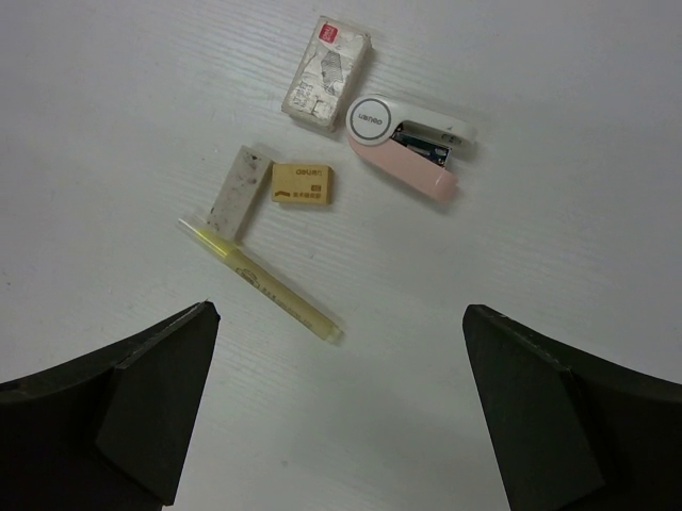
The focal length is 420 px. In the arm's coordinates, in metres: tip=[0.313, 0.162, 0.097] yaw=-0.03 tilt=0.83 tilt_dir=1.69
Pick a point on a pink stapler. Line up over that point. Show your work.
Pink stapler: at (406, 138)
Going straight down, the gripper lands at: (367, 284)
Offset right in the picture ≈ 0.023 m
Offset up in the picture ≈ 0.077 m
Picture right, in the arm's axes = (cos(yaw), sin(yaw)) = (cos(-0.03), sin(-0.03)) = (1.000, -0.030)
Picture up, in the arm's axes = (-sin(yaw), cos(yaw)) = (0.030, 1.000)
Move = offset right × picture right + offset up × picture up = 0.023 × (1.000, -0.030) + 0.077 × (0.030, 1.000) = (0.025, 0.076) m
Goal = tip + move = (0.313, 0.162) + (0.025, 0.076) = (0.338, 0.238) m
Distance to move = √(0.025² + 0.076²) = 0.080 m
Already lined up (within 0.02 m)? 0.080 ≥ 0.02, so no
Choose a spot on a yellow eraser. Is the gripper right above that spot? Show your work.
Yellow eraser: at (302, 183)
Going straight down, the gripper lands at: (367, 284)
Offset right in the picture ≈ -0.035 m
Offset up in the picture ≈ 0.057 m
Picture right, in the arm's axes = (cos(yaw), sin(yaw)) = (cos(-0.03), sin(-0.03)) = (1.000, -0.030)
Picture up, in the arm's axes = (-sin(yaw), cos(yaw)) = (0.030, 1.000)
Move = offset right × picture right + offset up × picture up = -0.035 × (1.000, -0.030) + 0.057 × (0.030, 1.000) = (-0.033, 0.058) m
Goal = tip + move = (0.313, 0.162) + (-0.033, 0.058) = (0.280, 0.220) m
Distance to move = √((-0.033)² + 0.058²) = 0.067 m
Lined up (within 0.02 m)? 0.067 ≥ 0.02, so no
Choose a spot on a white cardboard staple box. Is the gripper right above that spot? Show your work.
White cardboard staple box: at (330, 66)
Going straight down, the gripper lands at: (367, 284)
Offset right in the picture ≈ -0.017 m
Offset up in the picture ≈ 0.119 m
Picture right, in the arm's axes = (cos(yaw), sin(yaw)) = (cos(-0.03), sin(-0.03)) = (1.000, -0.030)
Picture up, in the arm's axes = (-sin(yaw), cos(yaw)) = (0.030, 1.000)
Move = offset right × picture right + offset up × picture up = -0.017 × (1.000, -0.030) + 0.119 × (0.030, 1.000) = (-0.013, 0.120) m
Goal = tip + move = (0.313, 0.162) + (-0.013, 0.120) = (0.300, 0.282) m
Distance to move = √((-0.013)² + 0.120²) = 0.121 m
Lined up (within 0.02 m)? 0.121 ≥ 0.02, so no
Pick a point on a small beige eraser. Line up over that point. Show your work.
Small beige eraser: at (230, 213)
Going straight down, the gripper lands at: (367, 284)
Offset right in the picture ≈ -0.078 m
Offset up in the picture ≈ 0.042 m
Picture right, in the arm's axes = (cos(yaw), sin(yaw)) = (cos(-0.03), sin(-0.03)) = (1.000, -0.030)
Picture up, in the arm's axes = (-sin(yaw), cos(yaw)) = (0.030, 1.000)
Move = offset right × picture right + offset up × picture up = -0.078 × (1.000, -0.030) + 0.042 × (0.030, 1.000) = (-0.077, 0.044) m
Goal = tip + move = (0.313, 0.162) + (-0.077, 0.044) = (0.236, 0.206) m
Distance to move = √((-0.077)² + 0.044²) = 0.089 m
Already lined up (within 0.02 m)? 0.089 ≥ 0.02, so no
